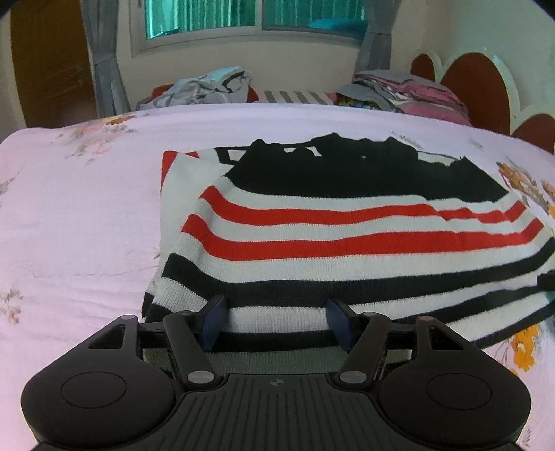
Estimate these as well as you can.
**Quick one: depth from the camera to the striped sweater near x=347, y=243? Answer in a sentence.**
I'd estimate 7.3 inches.

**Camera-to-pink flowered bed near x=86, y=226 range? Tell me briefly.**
Depth: 8.1 inches.

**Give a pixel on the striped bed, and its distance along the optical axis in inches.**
No striped bed in view, so I can't say.

